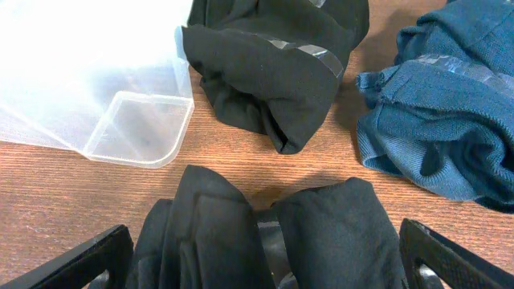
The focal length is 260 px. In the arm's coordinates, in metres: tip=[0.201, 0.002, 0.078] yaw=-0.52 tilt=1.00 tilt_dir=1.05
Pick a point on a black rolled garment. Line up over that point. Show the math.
Black rolled garment: pixel (265, 233)
Going straight down, the gripper lands at: (255, 265)
Offset right in the picture ≈ 0.007 m
Offset up in the picture ≈ 0.020 m
Picture right, in the arm's axes = (cos(yaw), sin(yaw)) = (cos(-0.52), sin(-0.52)) = (0.868, -0.497)
Picture up, in the arm's axes = (-sin(yaw), cos(yaw)) = (0.497, 0.868)
Move = offset right × picture right + offset up × picture up = 0.007 × (0.868, -0.497) + 0.020 × (0.497, 0.868) = (0.016, 0.014) m
New position = tip + move = (0.201, 0.002) + (0.016, 0.014) = (0.217, 0.016) m
Length of the move = √(0.016² + 0.014²) = 0.021 m
Lined up before moving (within 0.02 m)? 0.021 ≥ 0.02, so no
